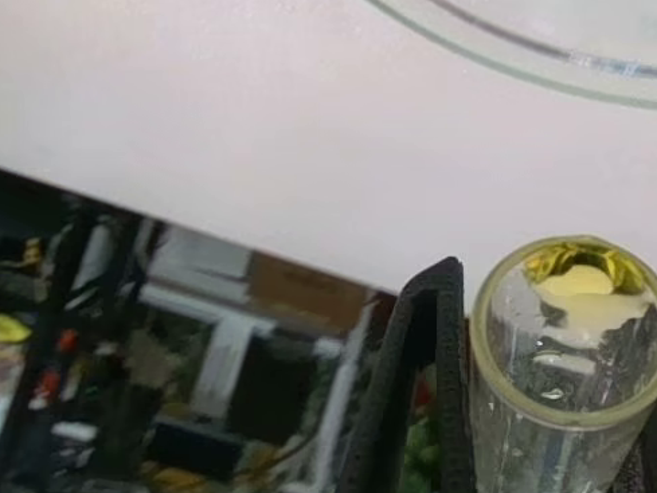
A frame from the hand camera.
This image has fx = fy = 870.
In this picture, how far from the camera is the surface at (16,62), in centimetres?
32.9 cm.
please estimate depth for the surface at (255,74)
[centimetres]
26.8 cm.
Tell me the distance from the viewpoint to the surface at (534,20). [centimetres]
12.7 cm.
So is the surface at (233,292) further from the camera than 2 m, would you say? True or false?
True.
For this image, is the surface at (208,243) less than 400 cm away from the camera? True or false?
True.
